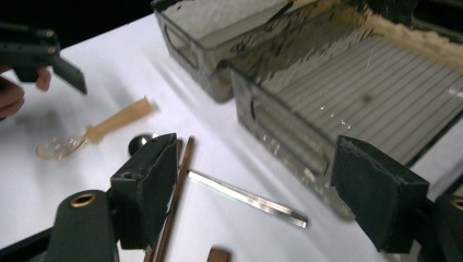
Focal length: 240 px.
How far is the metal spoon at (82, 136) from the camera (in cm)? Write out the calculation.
True size: about 14.0 cm
Endpoints: (38, 157), (151, 106)
Apparent size = sqrt((151 - 38)^2 + (157 - 106)^2) = 124 px
Distance from the camera = focal length * true size / apparent size = 240 * 14.0 / 124 = 27.1 cm
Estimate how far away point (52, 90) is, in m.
0.351
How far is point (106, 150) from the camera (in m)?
0.266
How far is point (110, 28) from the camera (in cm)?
48.9
